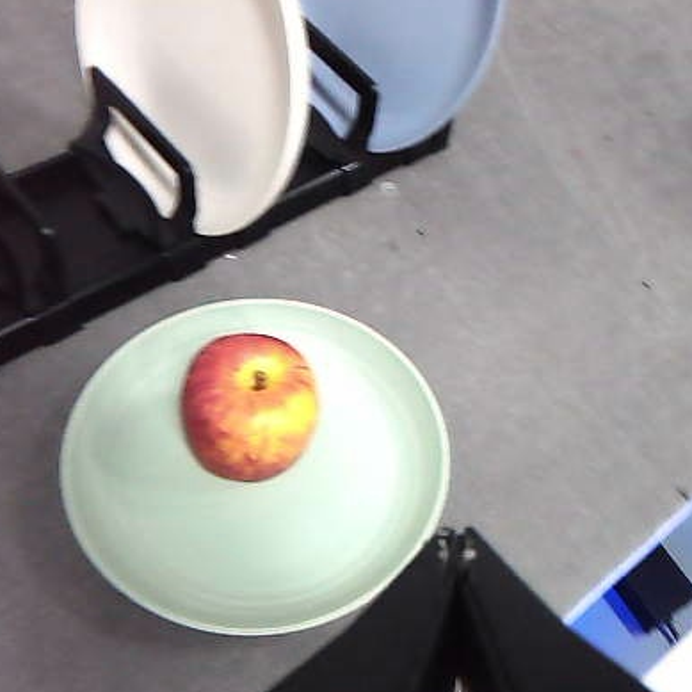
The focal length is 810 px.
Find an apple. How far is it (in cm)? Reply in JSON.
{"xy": [251, 408], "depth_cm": 40.9}
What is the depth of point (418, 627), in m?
0.096
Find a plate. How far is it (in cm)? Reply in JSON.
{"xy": [287, 552], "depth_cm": 42.8}
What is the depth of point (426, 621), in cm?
9.8
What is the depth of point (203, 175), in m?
0.502
